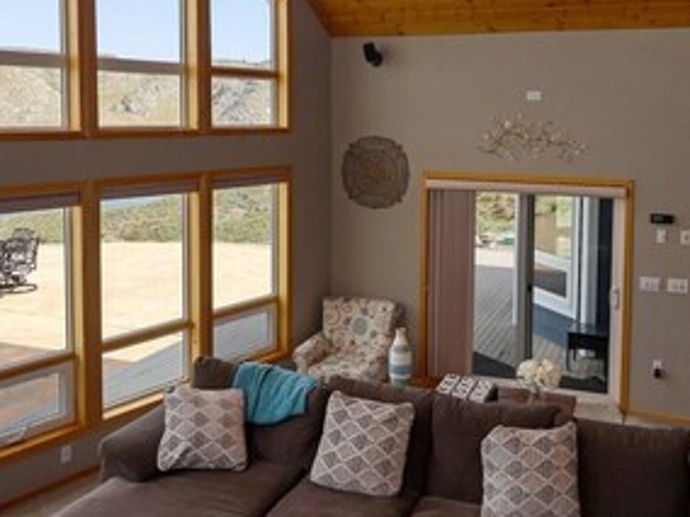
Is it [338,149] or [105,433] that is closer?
[105,433]

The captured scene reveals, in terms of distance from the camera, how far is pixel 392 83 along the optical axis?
22.6ft

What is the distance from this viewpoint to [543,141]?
6358mm

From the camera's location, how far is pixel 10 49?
4.55m

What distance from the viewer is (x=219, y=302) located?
251 inches

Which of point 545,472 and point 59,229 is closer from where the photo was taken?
point 545,472

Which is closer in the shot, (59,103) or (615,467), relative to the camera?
(615,467)

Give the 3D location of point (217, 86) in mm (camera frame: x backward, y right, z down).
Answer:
(-6024, -1074, -1480)

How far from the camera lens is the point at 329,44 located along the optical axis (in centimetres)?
706

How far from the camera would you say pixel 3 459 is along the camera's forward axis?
4.88 meters

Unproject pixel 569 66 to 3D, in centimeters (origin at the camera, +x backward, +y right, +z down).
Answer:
(-613, 202, -172)

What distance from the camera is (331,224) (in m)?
7.43

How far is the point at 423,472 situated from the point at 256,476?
0.93 m

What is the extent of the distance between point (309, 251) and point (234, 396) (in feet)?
9.47

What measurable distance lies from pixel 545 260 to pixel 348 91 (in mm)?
2737

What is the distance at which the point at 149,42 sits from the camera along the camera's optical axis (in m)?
5.38

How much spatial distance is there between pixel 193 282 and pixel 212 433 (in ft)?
6.32

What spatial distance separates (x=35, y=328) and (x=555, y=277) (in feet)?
16.3

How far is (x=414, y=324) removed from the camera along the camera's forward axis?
7.19m

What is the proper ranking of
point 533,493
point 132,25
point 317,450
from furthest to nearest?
1. point 132,25
2. point 317,450
3. point 533,493

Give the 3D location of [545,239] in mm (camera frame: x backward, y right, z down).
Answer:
(-7481, 2129, -223)

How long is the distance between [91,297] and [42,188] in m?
0.84

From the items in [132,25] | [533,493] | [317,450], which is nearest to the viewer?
[533,493]
